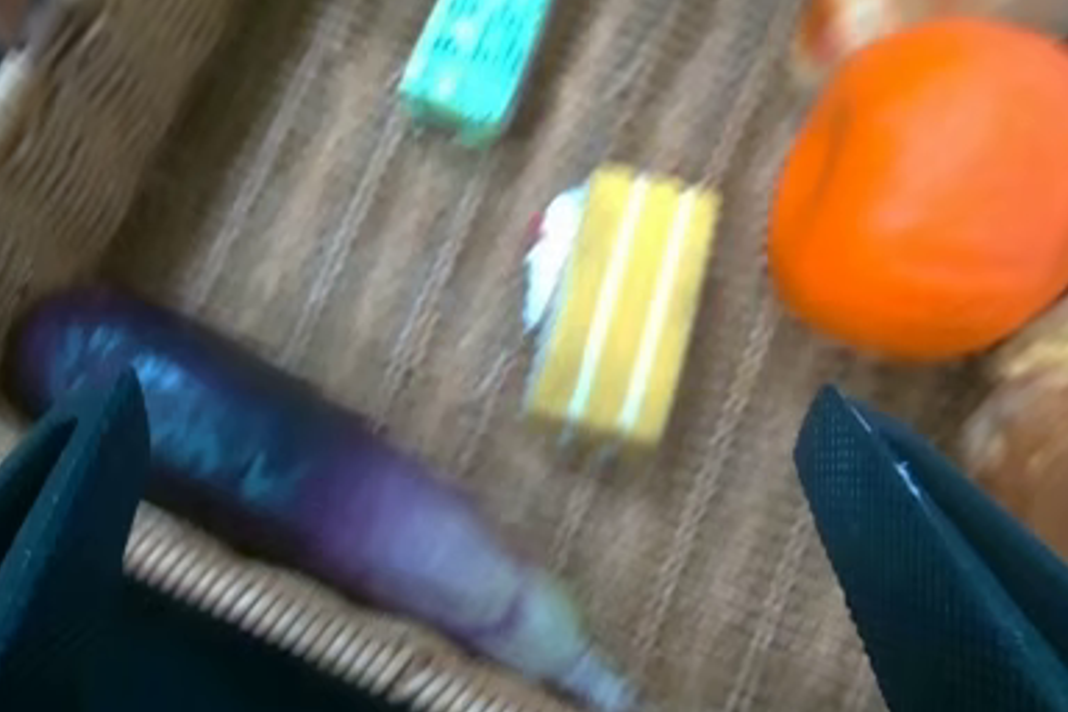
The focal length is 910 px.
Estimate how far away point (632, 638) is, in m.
0.235
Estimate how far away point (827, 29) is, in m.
0.226
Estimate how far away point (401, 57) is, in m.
0.257
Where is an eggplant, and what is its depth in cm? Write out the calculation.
Location: (315, 515)
Edges: (20, 325), (592, 642)
Apparent size = √((592 − 20)² + (642 − 325)²) = 654 px
True size ≈ 15.3 cm
Distance = focal length × true size ÷ apparent size = 910 × 15.3 ÷ 654 = 21.3 cm
